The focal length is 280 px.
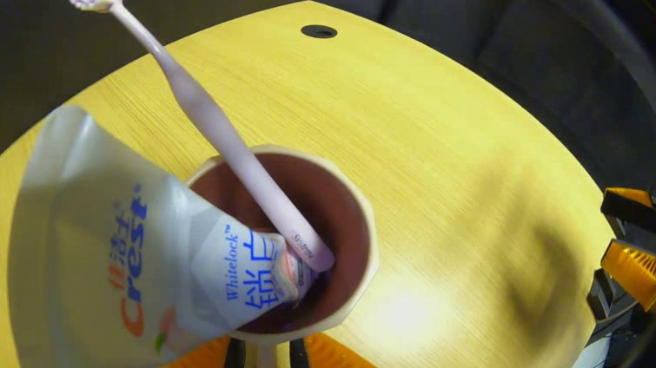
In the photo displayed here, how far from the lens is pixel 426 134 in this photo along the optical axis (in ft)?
0.89

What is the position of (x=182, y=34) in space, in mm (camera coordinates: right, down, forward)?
(-175, -231, 280)

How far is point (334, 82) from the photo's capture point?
0.926ft

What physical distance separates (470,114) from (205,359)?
13.91 inches

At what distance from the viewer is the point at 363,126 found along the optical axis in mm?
254

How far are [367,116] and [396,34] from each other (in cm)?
25.6

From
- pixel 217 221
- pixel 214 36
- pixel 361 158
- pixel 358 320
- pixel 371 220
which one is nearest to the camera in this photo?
pixel 217 221

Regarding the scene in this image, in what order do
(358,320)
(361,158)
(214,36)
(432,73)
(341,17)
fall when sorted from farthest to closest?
(341,17)
(432,73)
(214,36)
(361,158)
(358,320)

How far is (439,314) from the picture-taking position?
0.18 m

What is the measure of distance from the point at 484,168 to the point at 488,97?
14.4 cm

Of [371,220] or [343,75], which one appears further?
[343,75]

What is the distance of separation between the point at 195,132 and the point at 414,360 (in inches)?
10.65

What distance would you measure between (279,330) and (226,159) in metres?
0.06

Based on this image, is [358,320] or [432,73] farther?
[432,73]

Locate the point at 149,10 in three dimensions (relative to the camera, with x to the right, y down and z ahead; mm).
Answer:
(-178, -228, 203)

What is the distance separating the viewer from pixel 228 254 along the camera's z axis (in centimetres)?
6.0

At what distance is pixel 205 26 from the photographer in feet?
0.99

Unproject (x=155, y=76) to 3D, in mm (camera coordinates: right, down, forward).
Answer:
(-182, -142, 245)

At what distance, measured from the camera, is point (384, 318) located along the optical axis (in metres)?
0.17

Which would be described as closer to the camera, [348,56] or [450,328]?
[450,328]

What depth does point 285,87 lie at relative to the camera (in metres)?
0.26

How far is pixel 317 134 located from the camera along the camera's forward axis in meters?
0.24

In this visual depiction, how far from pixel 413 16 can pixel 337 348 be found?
0.63 meters
